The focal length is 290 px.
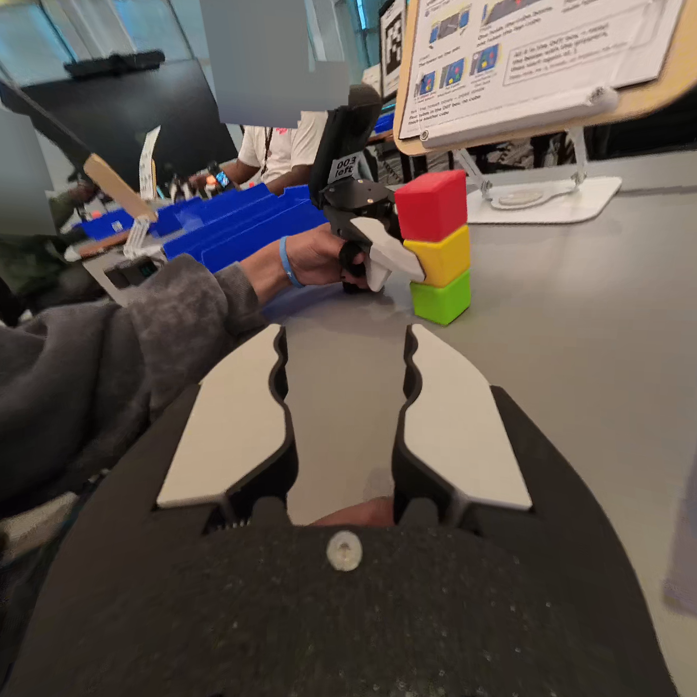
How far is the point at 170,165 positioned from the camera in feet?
10.918

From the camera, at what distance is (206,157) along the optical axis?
3.533 meters

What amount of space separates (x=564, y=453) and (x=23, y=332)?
461 mm

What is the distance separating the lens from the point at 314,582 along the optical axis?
4.6cm

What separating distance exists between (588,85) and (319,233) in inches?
12.14

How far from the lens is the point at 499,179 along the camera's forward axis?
0.600 m

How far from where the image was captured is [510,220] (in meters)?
0.423

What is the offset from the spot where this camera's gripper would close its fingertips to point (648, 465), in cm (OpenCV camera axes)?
(15.9, 7.1, 1.1)

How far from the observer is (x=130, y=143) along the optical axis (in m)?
3.050

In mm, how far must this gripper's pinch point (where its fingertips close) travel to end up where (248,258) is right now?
282

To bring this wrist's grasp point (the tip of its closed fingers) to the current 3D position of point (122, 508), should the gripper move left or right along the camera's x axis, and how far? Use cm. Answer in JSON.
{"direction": "left", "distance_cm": 4.5}

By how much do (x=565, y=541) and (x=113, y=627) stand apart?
0.075 m

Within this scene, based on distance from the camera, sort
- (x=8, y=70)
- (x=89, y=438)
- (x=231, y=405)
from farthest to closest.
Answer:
(x=8, y=70), (x=89, y=438), (x=231, y=405)

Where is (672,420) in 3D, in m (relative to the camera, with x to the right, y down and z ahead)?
(0.186, 0.041, 0.168)

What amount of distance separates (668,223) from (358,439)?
40.8 cm

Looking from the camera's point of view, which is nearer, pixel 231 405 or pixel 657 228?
pixel 231 405

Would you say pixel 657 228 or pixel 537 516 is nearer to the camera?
pixel 537 516

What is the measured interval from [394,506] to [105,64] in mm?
4345

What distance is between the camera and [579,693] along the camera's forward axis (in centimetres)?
3.6

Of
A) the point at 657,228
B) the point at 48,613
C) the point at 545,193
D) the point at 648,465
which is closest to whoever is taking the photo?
the point at 48,613

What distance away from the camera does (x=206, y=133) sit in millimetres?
3455

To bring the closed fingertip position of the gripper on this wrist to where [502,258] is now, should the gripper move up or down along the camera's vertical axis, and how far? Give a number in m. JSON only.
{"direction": "up", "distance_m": 0.100}

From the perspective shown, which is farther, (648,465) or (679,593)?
(648,465)

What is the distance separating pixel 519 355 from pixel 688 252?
207 millimetres

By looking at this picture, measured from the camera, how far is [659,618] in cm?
11.5

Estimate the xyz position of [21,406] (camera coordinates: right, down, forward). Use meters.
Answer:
(-0.279, 0.049, 0.249)

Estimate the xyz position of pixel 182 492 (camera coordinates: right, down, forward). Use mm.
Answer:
(-35, 30, 62)
